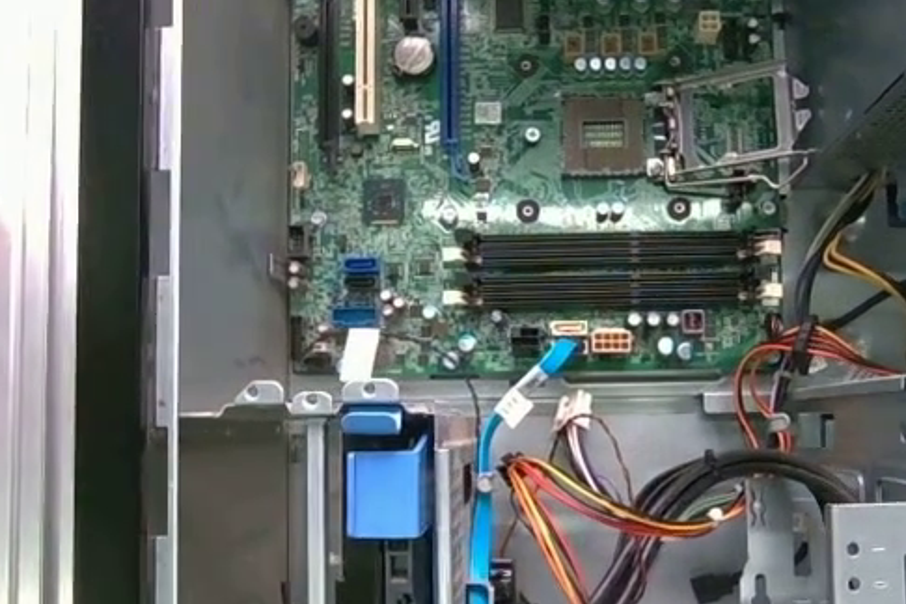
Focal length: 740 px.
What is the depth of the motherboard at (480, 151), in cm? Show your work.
Actual span ≈ 24.5 cm
Opposite edges: (293, 151), (793, 151)
Span in pixels = 793 − 293 = 500 px
Distance from the camera = focal length × actual span ÷ span in pixels = 740 × 24.5 ÷ 500 = 36.3 cm
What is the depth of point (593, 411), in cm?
37.0
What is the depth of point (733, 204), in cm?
36.4
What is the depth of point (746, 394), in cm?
35.6
